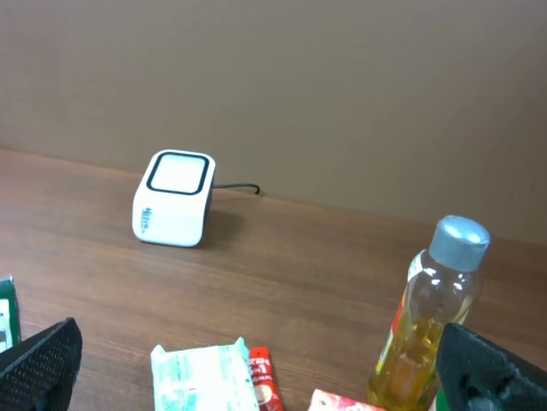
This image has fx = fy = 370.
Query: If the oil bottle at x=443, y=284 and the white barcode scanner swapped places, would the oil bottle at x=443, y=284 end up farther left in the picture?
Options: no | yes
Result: yes
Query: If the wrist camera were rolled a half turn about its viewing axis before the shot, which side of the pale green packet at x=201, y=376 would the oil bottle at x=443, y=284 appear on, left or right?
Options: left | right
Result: left
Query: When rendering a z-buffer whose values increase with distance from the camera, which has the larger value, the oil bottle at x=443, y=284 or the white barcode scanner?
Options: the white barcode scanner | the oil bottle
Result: the white barcode scanner
